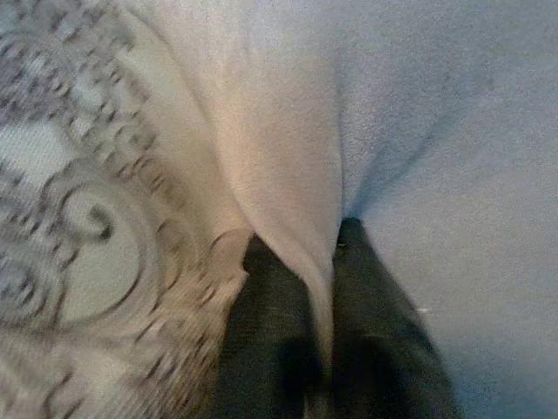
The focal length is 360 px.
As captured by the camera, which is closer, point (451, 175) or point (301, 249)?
point (301, 249)

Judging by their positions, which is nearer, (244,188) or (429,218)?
(244,188)

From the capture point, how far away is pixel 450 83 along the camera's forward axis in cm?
9.2

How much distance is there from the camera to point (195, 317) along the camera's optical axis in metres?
0.074

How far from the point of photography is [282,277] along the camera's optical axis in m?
0.065

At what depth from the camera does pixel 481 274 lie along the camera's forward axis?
3.60 inches

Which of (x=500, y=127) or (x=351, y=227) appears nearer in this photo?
(x=351, y=227)

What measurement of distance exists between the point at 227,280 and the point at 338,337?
0.027 m

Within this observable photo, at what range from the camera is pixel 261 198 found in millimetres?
71

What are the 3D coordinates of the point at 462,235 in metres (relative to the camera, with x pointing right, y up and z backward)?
(0.047, -0.007, -0.093)

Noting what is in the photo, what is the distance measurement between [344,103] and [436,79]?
0.089 feet

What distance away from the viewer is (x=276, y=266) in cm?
6.6

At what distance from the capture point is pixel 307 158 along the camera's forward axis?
0.249ft

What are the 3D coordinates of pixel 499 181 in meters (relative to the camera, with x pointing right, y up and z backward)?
(0.057, 0.007, -0.094)

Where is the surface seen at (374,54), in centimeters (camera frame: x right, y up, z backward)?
(2.3, 3.9, -8.9)

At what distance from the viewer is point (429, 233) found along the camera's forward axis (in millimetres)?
93

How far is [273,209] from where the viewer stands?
70mm

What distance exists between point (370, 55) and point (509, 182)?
5.0cm

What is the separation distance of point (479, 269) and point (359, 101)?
53 millimetres
